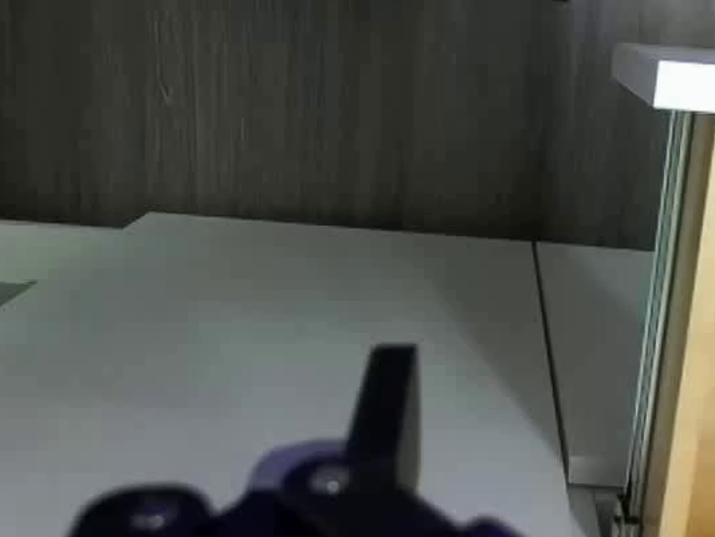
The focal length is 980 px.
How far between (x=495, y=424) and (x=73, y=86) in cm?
79.5

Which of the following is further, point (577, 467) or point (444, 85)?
point (444, 85)

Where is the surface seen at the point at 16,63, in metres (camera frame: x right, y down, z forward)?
(-0.397, -0.242, 1.235)

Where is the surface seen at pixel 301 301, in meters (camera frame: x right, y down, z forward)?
(-0.048, 0.029, 0.889)

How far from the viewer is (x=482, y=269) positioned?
100.9cm

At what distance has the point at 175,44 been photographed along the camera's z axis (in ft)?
3.95

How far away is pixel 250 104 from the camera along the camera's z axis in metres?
1.21

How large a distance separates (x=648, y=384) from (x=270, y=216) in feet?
2.67

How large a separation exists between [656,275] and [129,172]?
2.936ft

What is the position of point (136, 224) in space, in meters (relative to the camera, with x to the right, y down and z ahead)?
(-0.243, -0.049, 1.149)

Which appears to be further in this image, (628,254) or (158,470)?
(628,254)

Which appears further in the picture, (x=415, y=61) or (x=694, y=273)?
(x=415, y=61)

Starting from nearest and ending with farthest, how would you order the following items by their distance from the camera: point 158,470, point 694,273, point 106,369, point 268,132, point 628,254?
point 694,273, point 158,470, point 106,369, point 628,254, point 268,132

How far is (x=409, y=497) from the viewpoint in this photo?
11.2cm

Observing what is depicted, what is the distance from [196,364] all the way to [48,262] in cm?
56.8

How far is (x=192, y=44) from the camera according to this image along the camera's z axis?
3.941 feet

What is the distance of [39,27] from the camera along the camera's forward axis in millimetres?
1219

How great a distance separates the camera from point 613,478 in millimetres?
572

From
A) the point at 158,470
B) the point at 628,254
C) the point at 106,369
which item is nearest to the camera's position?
the point at 158,470

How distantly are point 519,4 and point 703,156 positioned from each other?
2.501 ft

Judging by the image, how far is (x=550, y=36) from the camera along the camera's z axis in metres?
1.14

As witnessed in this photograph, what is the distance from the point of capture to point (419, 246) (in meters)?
1.10

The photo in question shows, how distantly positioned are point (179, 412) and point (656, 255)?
1.088 feet
